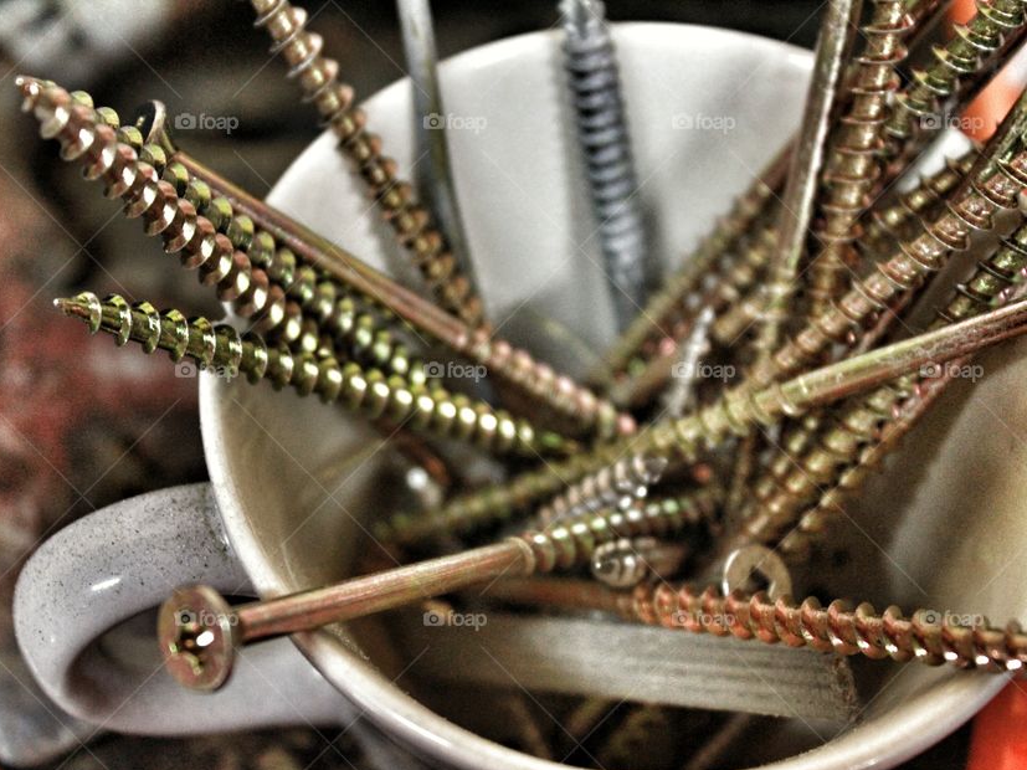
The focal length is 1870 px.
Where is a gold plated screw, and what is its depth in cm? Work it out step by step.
Pixel: (312, 375)
Opposite edges: (58, 301), (565, 450)
Size in the image = √((565 - 58)² + (450 - 301)²) = 528 px
True size ≈ 5.4 cm
Depth = focal length · true size / size in the image = 1870 · 5.4 / 528 = 19.1 cm
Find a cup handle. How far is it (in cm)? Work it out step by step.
Pixel: (128, 652)
Opposite edges: (34, 553), (347, 724)
Size in the image = √((347 - 34)² + (724 - 553)²) = 357 px
True size ≈ 3.6 cm
Depth = focal length · true size / size in the image = 1870 · 3.6 / 357 = 18.9 cm
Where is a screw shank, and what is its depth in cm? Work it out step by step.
Pixel: (385, 590)
Opposite edges: (239, 625), (529, 553)
Size in the image = √((529 - 239)² + (625 - 553)²) = 299 px
True size ≈ 2.8 cm
Depth = focal length · true size / size in the image = 1870 · 2.8 / 299 = 17.5 cm
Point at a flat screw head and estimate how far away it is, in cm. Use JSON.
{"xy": [198, 637], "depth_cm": 16.6}
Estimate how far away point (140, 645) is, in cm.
20.2
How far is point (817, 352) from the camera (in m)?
0.197
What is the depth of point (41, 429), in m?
0.223
